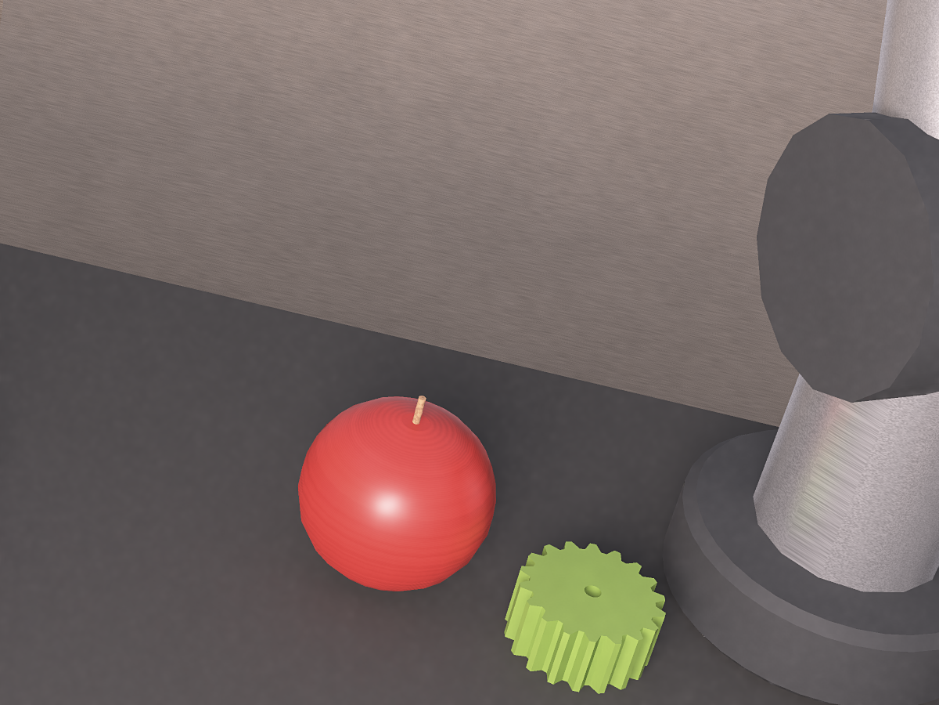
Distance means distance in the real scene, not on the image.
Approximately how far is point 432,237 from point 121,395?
1.17m

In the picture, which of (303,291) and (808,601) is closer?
(808,601)

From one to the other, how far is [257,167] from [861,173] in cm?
130.9

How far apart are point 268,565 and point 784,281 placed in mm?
201

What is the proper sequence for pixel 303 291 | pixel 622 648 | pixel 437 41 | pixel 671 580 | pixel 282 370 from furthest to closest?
pixel 303 291, pixel 437 41, pixel 282 370, pixel 671 580, pixel 622 648

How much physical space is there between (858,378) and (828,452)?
51 mm

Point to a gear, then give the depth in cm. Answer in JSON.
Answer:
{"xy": [584, 616], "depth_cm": 75.0}

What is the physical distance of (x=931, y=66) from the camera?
2.278 feet

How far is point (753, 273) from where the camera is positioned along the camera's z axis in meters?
1.99

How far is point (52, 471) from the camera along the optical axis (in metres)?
0.79

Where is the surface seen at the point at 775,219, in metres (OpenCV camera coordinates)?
(0.102, -0.044, 0.745)

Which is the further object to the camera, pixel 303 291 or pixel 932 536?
pixel 303 291

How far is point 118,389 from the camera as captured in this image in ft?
2.73

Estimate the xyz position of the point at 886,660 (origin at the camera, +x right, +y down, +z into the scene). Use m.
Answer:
(0.142, 0.105, 0.761)

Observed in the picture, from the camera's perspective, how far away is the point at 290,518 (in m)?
0.79

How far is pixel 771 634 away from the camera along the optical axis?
765 mm

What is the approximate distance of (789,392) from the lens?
6.736 ft

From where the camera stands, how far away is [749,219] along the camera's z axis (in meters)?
1.96
